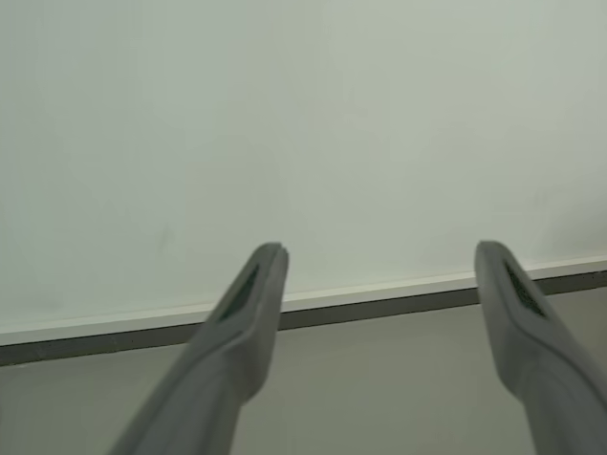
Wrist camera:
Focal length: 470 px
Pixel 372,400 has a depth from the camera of 64.5 centimetres.
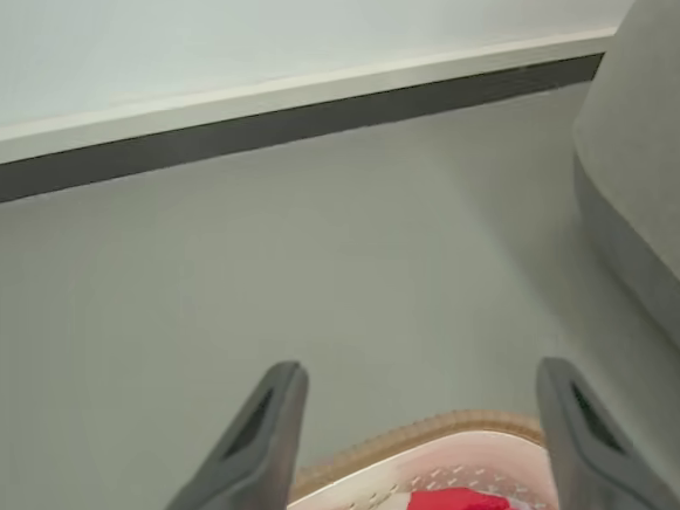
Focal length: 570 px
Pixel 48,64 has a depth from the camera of 48.4 centimetres.
